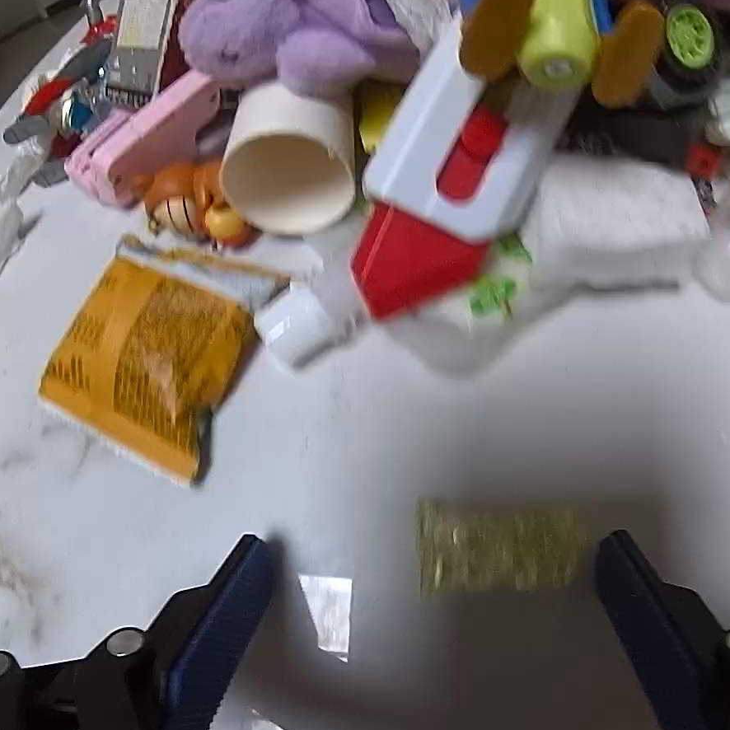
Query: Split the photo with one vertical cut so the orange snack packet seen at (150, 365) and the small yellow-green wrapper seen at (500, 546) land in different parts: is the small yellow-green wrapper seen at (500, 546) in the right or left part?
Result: right
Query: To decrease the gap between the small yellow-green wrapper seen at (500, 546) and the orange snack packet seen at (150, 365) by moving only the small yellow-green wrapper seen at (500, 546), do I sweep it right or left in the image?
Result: left
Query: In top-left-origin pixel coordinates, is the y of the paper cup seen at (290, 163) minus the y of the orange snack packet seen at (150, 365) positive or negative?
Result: negative
